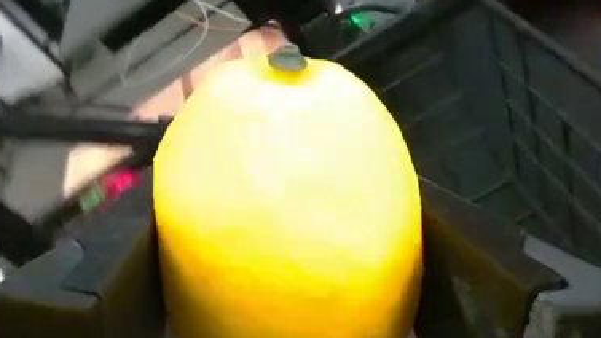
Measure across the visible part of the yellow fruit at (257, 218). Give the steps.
True size ~ 4.2 cm
Opposite edges: (157, 218), (420, 218)
Apparent size = 420 - 157 = 263 px
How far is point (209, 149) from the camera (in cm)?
8.0
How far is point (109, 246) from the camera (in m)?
0.071
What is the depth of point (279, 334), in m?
0.075
